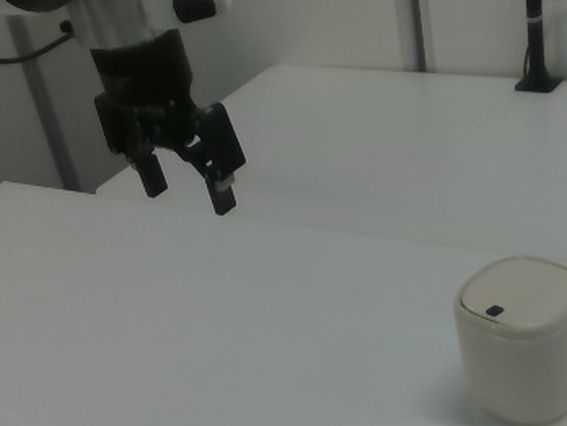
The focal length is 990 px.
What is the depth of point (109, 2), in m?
0.76
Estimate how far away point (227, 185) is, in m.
0.88
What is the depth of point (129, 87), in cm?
81.2
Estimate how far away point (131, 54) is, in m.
0.80
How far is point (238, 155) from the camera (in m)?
0.85
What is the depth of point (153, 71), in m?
0.81
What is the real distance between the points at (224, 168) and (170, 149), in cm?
6.3
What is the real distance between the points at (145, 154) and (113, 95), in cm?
10.2
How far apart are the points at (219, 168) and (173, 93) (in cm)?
7.2
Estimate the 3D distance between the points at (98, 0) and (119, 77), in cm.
6.7
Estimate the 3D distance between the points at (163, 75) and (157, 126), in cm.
5.0
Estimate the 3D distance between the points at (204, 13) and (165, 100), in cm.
8.1
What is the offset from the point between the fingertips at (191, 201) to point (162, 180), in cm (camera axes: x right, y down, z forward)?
-3.3, -2.2, 2.3
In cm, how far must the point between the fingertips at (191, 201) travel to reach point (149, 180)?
4.8
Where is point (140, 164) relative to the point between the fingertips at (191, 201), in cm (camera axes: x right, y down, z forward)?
-4.7, -3.5, -0.1
